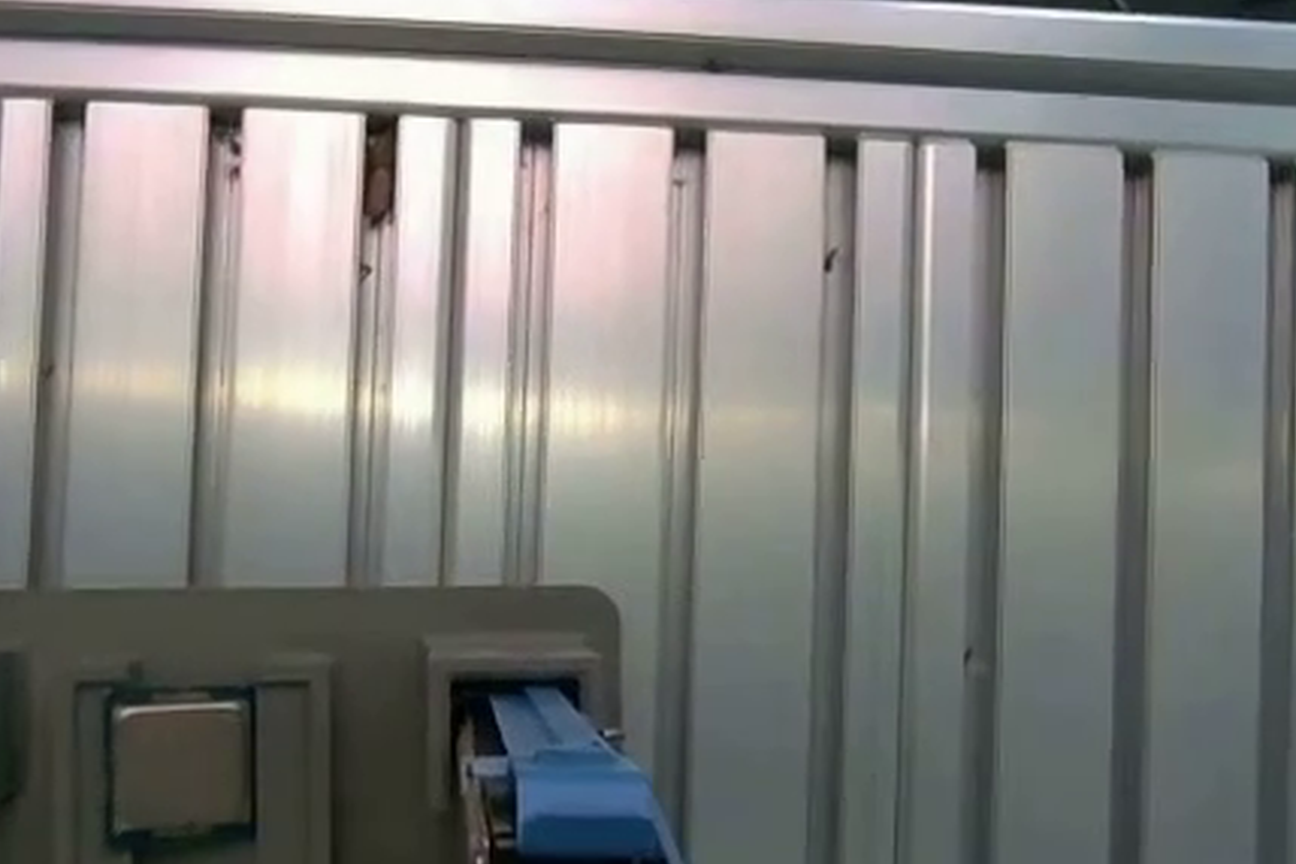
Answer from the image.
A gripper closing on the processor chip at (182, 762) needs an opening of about 3.2 cm.
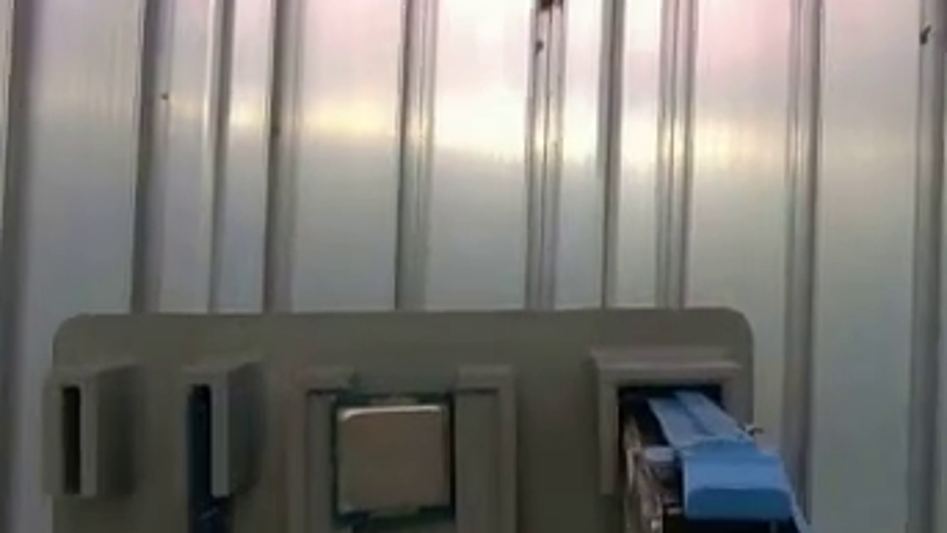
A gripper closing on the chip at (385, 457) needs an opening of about 3.2 cm.
